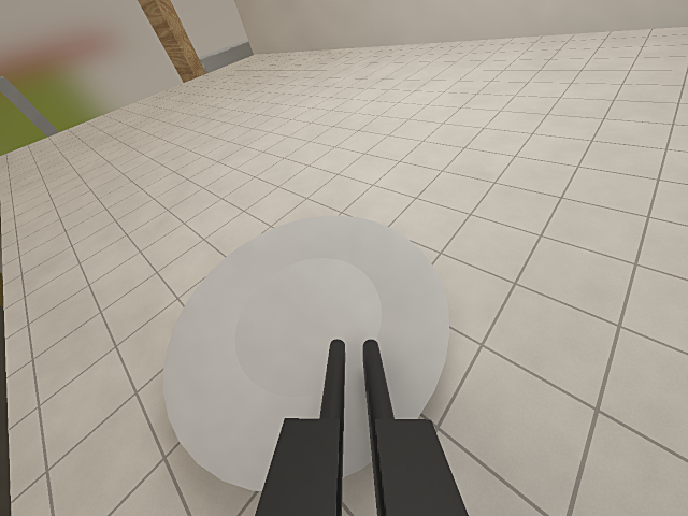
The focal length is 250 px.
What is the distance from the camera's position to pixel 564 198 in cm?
21.1

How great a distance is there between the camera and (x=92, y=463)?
0.144m

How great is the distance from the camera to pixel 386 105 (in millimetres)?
418

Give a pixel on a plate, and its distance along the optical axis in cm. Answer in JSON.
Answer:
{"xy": [285, 332], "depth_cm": 17.2}

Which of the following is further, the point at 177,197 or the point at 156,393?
the point at 177,197

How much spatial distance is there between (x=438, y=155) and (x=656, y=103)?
0.238 metres

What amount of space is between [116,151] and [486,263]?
2.337 feet

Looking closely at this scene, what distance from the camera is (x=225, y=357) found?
0.542 feet

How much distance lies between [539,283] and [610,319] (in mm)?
37

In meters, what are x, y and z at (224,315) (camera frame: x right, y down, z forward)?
(-0.088, 0.042, 0.186)

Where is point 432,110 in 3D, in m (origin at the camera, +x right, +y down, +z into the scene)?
(0.130, -0.217, 0.373)

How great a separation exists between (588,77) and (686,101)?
11.6 cm

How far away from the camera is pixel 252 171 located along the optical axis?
351 millimetres

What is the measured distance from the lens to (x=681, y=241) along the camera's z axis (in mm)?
167

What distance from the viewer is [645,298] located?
0.485ft

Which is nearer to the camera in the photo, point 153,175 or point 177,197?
point 177,197

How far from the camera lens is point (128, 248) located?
282 mm

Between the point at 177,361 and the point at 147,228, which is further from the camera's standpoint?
the point at 147,228
